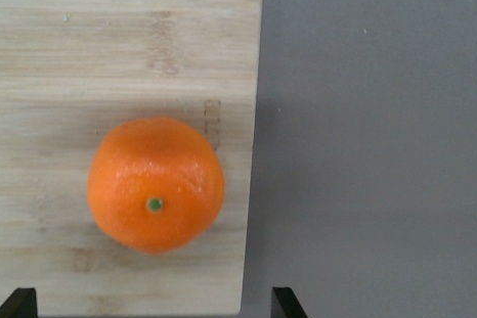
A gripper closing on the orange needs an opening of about 7.1 cm.
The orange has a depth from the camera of 19.2 cm.
